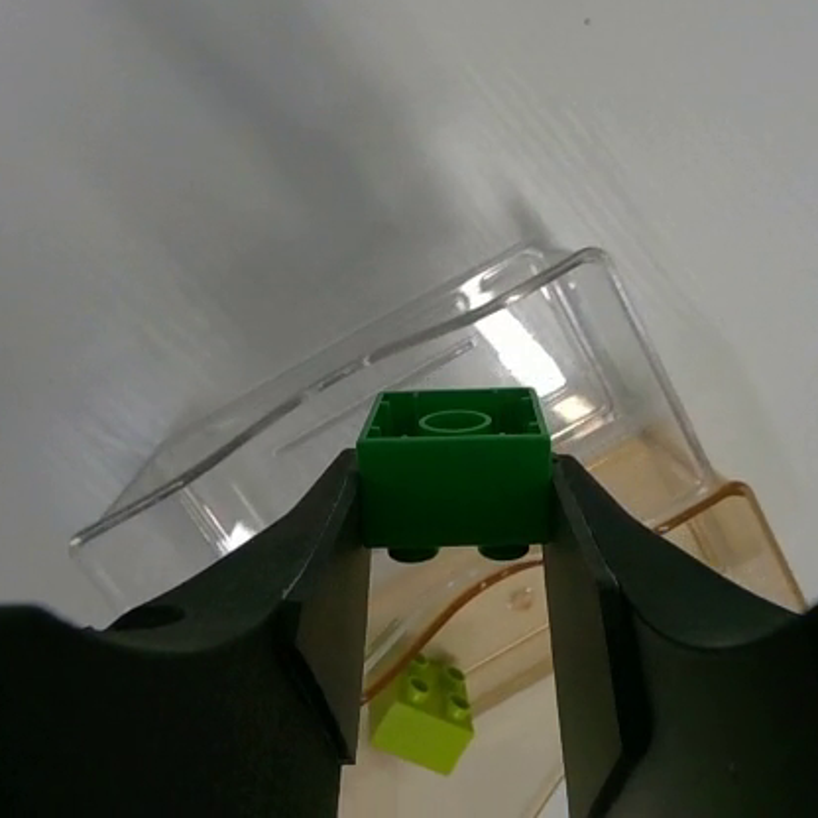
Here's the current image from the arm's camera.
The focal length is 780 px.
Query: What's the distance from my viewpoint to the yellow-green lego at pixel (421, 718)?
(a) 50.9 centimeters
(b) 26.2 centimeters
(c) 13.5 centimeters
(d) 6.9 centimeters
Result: (b) 26.2 centimeters
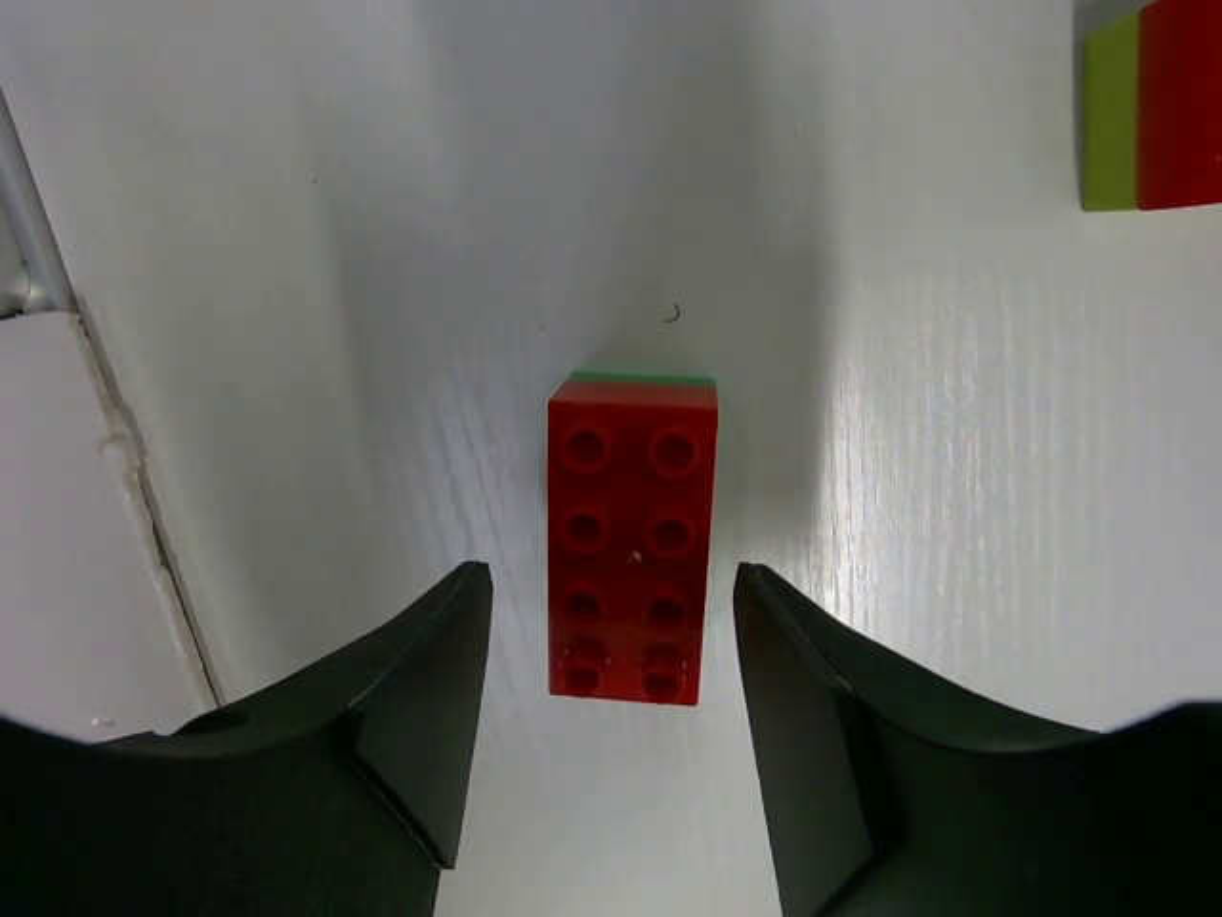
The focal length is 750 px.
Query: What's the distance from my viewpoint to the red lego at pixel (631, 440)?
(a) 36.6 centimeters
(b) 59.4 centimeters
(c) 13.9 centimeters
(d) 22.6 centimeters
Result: (c) 13.9 centimeters
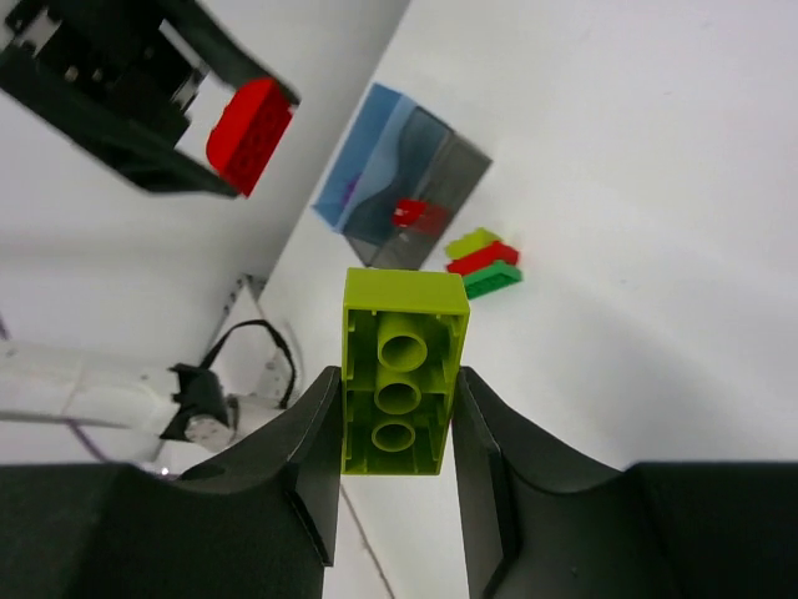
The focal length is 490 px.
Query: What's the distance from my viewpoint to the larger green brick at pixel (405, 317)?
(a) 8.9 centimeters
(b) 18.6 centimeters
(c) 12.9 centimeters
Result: (c) 12.9 centimeters
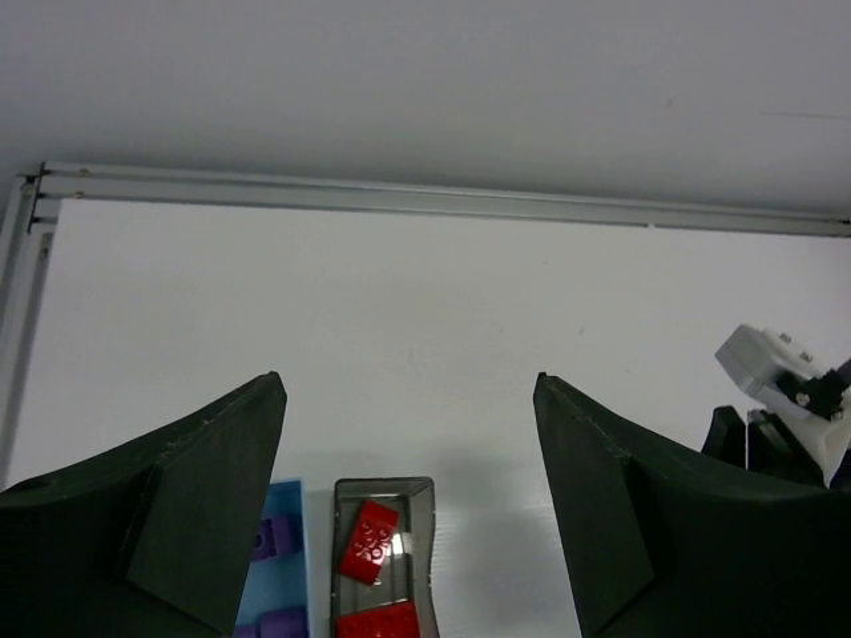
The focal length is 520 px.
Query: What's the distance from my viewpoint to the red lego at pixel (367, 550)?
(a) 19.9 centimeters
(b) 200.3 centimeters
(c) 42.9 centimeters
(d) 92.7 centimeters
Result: (c) 42.9 centimeters
